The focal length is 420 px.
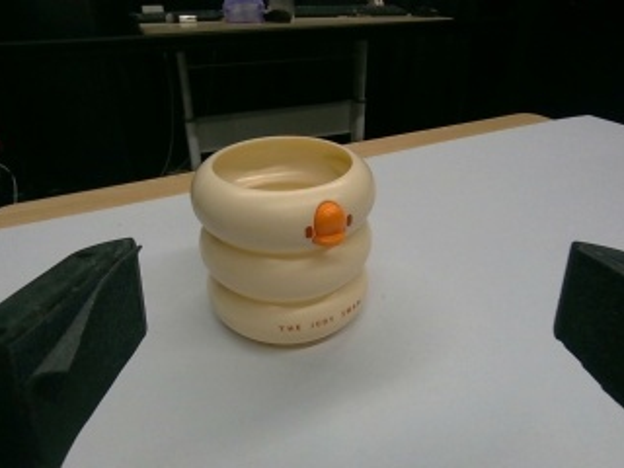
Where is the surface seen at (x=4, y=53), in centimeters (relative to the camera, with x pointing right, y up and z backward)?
(-64.6, 38.0, -87.8)

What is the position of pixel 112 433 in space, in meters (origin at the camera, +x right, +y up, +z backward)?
(-0.096, -0.096, -0.201)

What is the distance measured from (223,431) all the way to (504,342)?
16.8 centimetres

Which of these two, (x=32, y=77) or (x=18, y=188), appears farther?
(x=18, y=188)

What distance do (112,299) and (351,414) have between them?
0.547 ft

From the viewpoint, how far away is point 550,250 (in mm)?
336

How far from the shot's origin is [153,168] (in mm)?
1650

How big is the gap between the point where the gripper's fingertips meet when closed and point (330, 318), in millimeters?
132

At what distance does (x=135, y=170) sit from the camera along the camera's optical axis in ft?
5.105

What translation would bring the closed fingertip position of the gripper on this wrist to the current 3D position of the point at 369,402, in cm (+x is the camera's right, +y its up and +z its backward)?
(2.1, -7.9, -10.3)

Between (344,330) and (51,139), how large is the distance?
164.8 centimetres

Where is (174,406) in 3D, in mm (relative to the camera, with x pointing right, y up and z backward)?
(-70, -88, -214)

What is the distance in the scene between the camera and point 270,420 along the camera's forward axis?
0.208 metres

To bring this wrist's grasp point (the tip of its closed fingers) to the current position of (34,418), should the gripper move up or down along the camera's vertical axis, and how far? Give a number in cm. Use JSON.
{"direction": "down", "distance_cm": 1.7}

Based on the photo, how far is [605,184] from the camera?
44.0 cm

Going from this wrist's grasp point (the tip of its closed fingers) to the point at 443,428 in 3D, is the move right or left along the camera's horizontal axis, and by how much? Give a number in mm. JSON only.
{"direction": "right", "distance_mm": 55}

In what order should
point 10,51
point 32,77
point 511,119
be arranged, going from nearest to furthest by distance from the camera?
1. point 511,119
2. point 10,51
3. point 32,77

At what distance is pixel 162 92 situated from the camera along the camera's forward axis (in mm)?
1609

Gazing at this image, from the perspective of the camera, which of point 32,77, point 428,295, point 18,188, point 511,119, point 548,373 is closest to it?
point 548,373

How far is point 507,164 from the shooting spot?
0.483 m

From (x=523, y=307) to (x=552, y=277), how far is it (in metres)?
0.047

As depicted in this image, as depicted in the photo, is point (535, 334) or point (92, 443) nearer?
point (92, 443)

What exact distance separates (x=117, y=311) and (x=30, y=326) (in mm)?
21

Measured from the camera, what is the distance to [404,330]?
26.1cm

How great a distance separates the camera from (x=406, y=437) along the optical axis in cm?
20.0

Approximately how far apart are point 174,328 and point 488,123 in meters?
0.601

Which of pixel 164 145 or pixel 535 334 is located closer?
pixel 535 334
